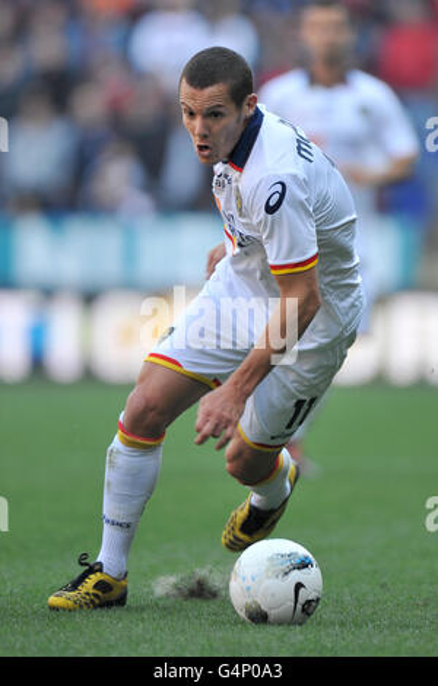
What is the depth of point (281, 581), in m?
4.352
